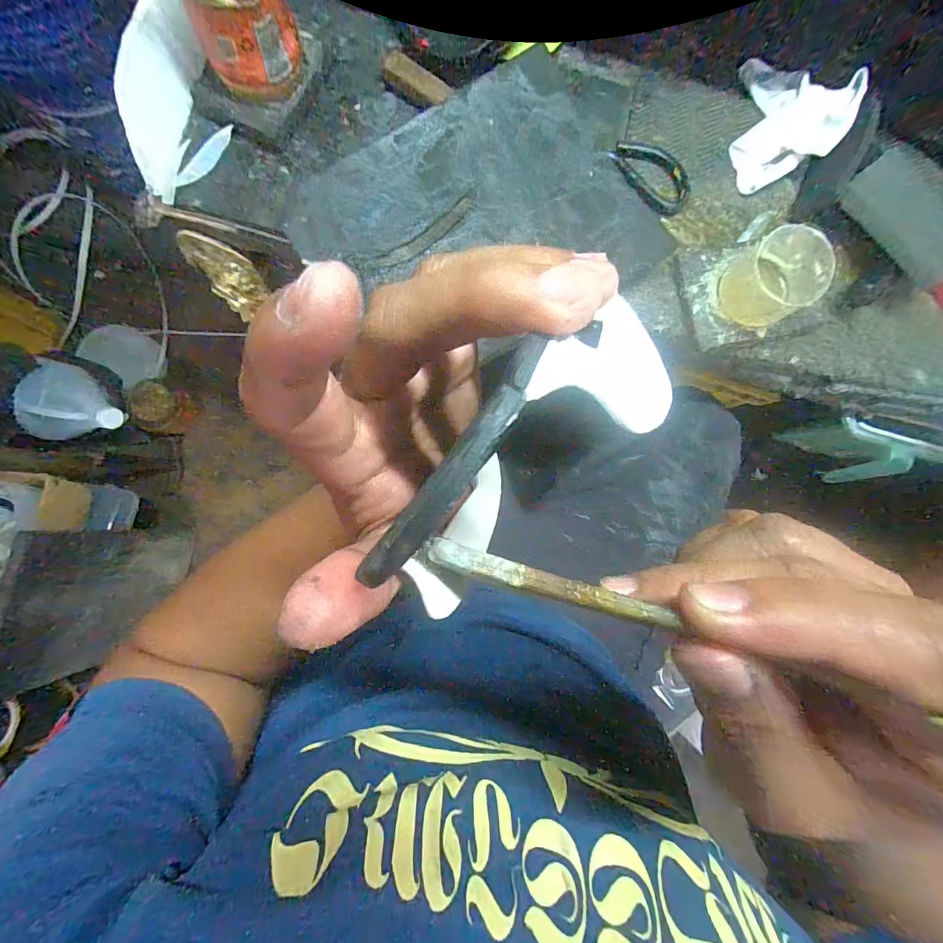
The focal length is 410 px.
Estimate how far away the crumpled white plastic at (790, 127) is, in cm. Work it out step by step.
Edges: (739, 79), (868, 79)
True size ≈ 12.1 cm
Size in the image = 868 − 739 = 129 px
Distance from the camera = focal length × true size / size in the image = 410 × 12.1 / 129 = 38.5 cm
